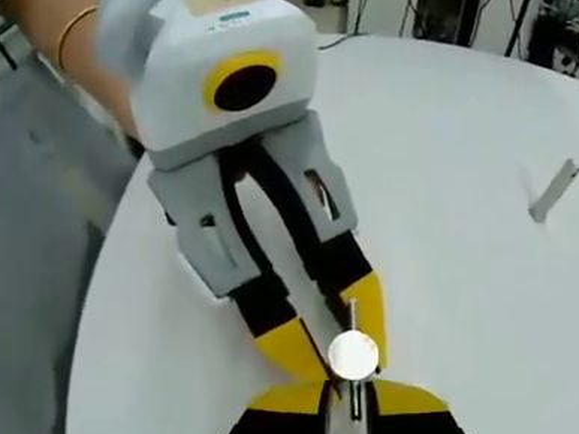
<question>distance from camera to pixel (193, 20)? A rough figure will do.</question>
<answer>Around 79 millimetres.</answer>
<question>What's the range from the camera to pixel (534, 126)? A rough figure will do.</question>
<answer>Roughly 275 millimetres.</answer>
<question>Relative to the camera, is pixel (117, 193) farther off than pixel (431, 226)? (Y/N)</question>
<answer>Y</answer>
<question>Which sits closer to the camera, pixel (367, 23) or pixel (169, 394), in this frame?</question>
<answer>Pixel (169, 394), it seems.</answer>
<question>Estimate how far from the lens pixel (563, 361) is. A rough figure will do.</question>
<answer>I'd estimate 135 millimetres.</answer>
